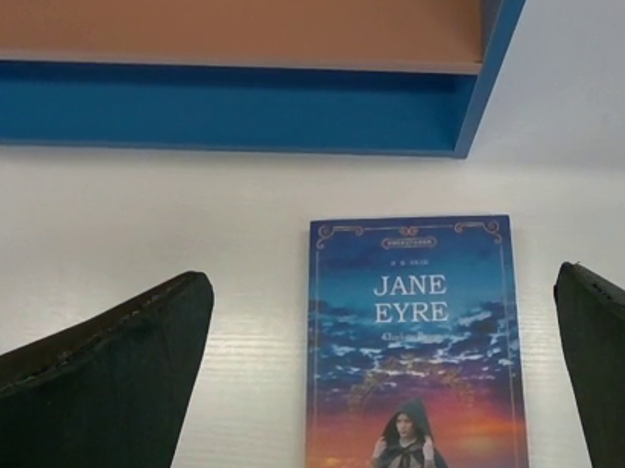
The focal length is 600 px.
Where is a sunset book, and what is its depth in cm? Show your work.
Position in the image: (415, 417)
Opposite edges: (307, 379), (520, 373)
Size in the image = √((520 − 307)² + (379 − 373)²) = 213 px
Real size ≈ 14.2 cm
Depth = focal length × real size / size in the image = 600 × 14.2 / 213 = 40.0 cm
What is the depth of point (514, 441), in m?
0.388
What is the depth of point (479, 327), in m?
0.410
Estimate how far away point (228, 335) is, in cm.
42.7
